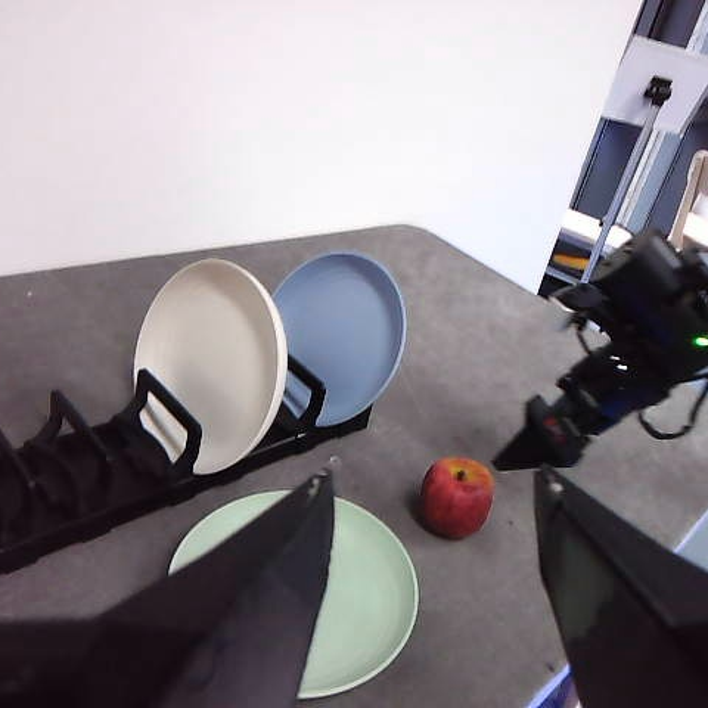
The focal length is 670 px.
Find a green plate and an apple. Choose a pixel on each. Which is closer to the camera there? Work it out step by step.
Green plate: pixel (373, 605), depth ~ 56.8 cm
Apple: pixel (457, 497), depth ~ 62.7 cm
Depths: 56.8 < 62.7
Closer: green plate
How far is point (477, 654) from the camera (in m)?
0.559
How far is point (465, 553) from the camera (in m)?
0.646
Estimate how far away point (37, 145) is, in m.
0.789
